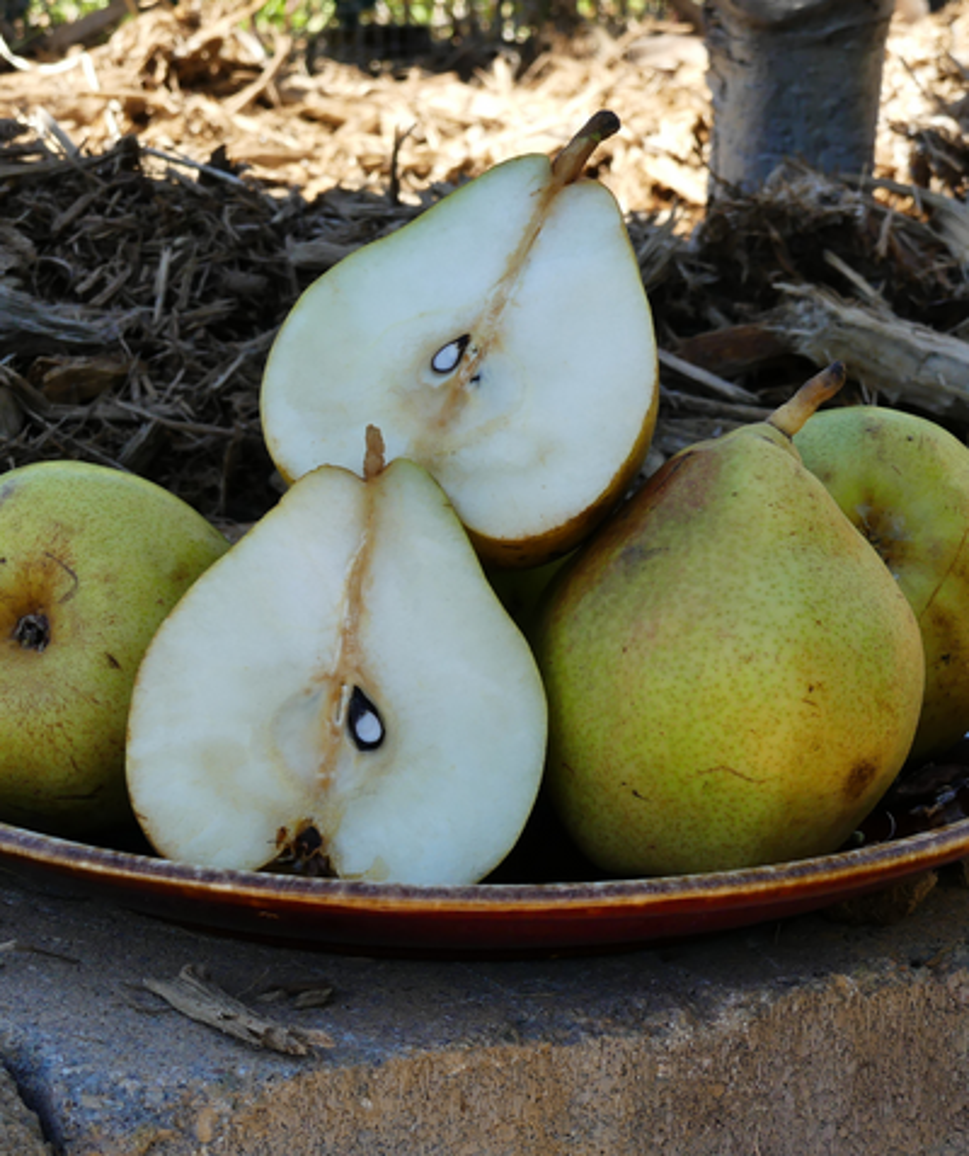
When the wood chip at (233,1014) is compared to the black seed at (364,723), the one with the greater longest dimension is the wood chip.
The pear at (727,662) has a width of 0.068 m.
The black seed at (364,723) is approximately 0.006 m in width.
